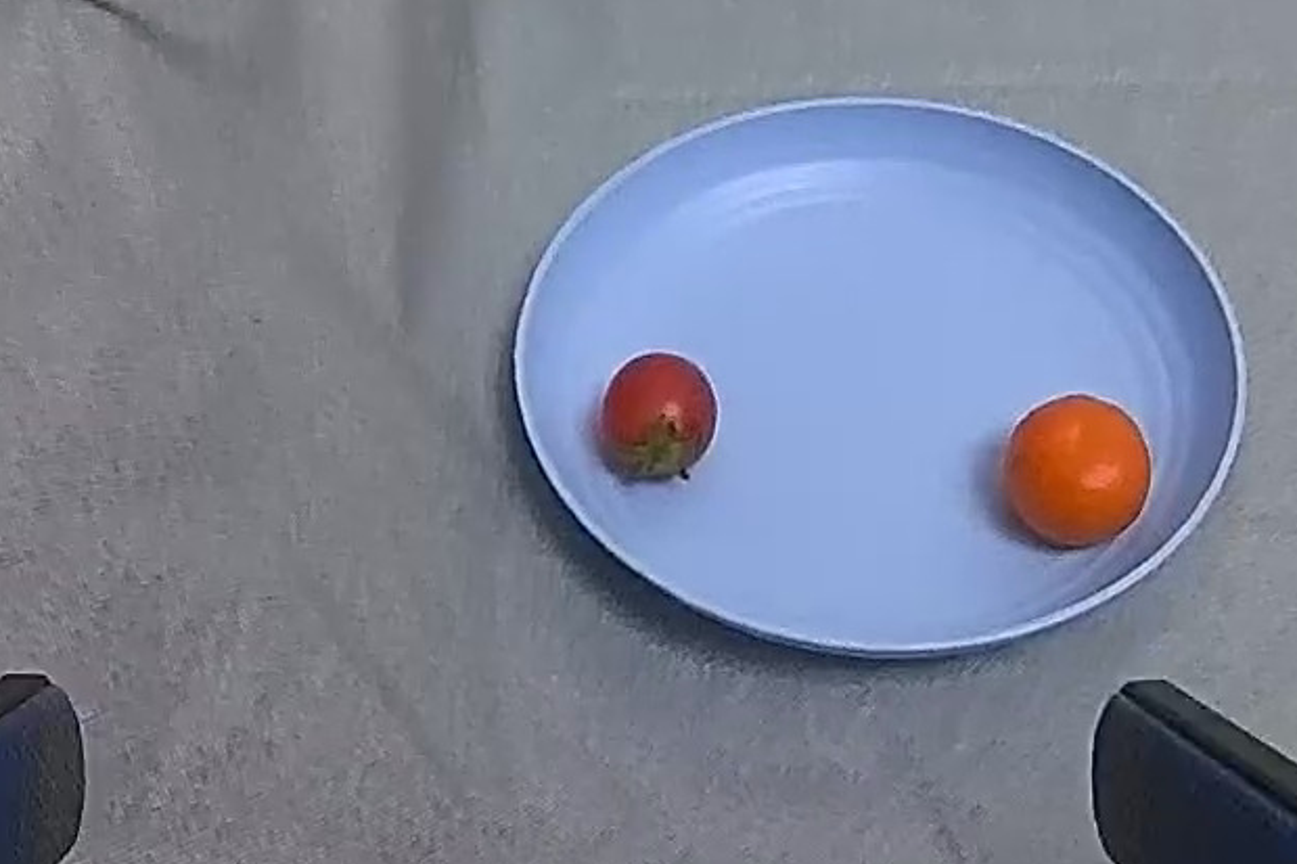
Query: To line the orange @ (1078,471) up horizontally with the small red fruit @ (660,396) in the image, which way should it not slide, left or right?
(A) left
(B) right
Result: B
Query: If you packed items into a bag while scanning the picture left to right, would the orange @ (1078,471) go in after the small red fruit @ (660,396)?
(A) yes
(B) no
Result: A
